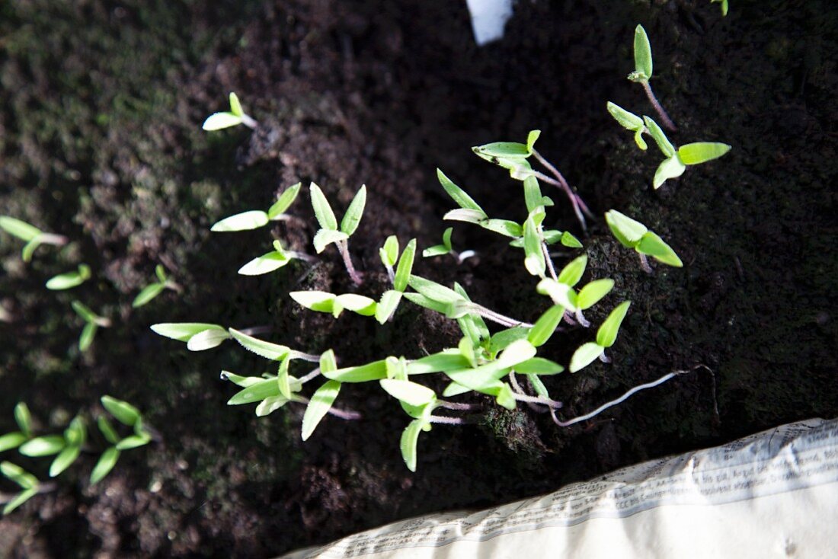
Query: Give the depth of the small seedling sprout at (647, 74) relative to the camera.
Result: 18.8 centimeters
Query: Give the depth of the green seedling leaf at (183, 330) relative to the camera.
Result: 20.1 centimeters
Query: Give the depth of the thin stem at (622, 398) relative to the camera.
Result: 19.2 centimeters
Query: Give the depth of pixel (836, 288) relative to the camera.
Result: 19.0 centimeters
